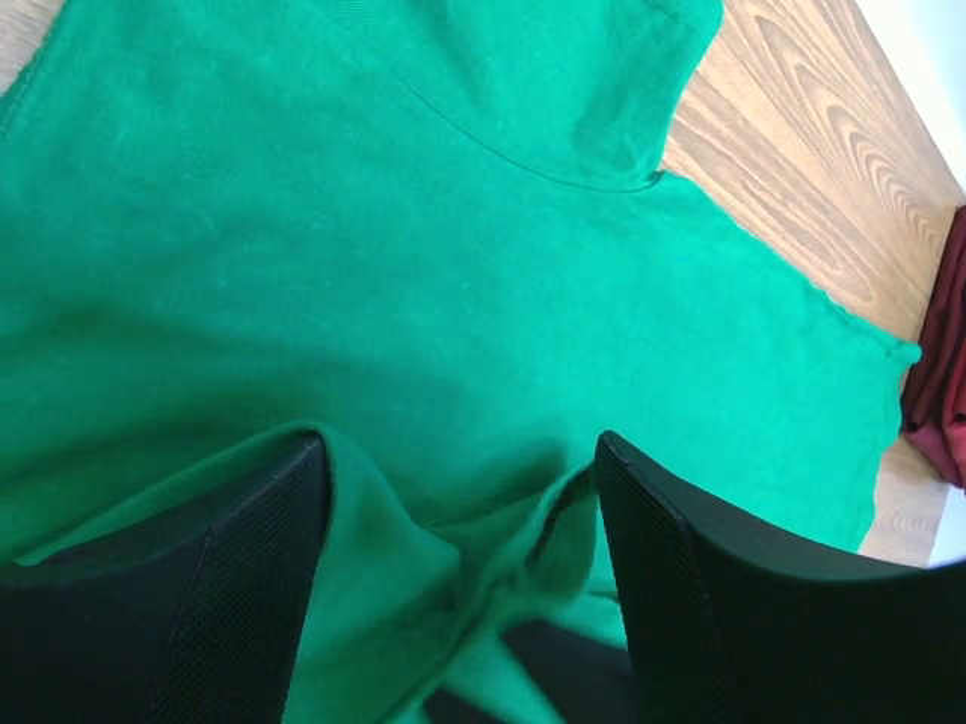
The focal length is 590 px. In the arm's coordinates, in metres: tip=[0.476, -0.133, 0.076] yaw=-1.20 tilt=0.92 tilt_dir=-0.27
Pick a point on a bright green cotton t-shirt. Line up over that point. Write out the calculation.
Bright green cotton t-shirt: at (384, 225)
Where the gripper would land: (362, 403)
Offset right in the image ≈ 0.009 m
Offset up in the image ≈ 0.057 m
Image right, in the arm's axes = (cos(yaw), sin(yaw)) = (cos(-1.20), sin(-1.20)) = (0.362, -0.932)
Image up, in the arm's axes = (-sin(yaw), cos(yaw)) = (0.932, 0.362)
Move = offset right × image right + offset up × image up = 0.009 × (0.362, -0.932) + 0.057 × (0.932, 0.362) = (0.056, 0.012) m
Target = tip + move = (0.476, -0.133) + (0.056, 0.012) = (0.532, -0.121) m
Length of the move = √(0.056² + 0.012²) = 0.057 m
Lined up already (within 0.02 m)? 0.057 ≥ 0.02, so no
